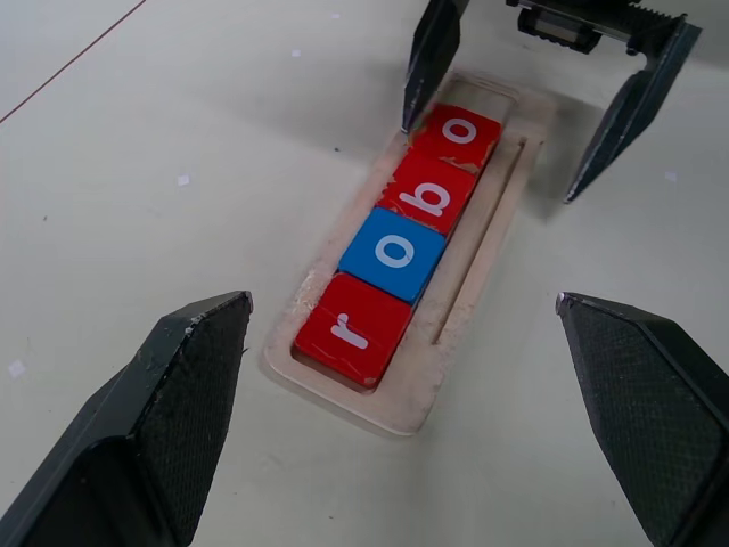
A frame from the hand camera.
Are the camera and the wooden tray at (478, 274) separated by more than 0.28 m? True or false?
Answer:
false
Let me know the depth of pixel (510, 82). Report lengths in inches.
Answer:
~8.6 in
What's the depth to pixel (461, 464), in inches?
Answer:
~5.6 in
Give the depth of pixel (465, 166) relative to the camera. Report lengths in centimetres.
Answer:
~18.6 cm
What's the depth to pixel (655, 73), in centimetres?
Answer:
~15.8 cm
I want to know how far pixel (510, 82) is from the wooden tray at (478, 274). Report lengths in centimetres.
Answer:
~10.8 cm
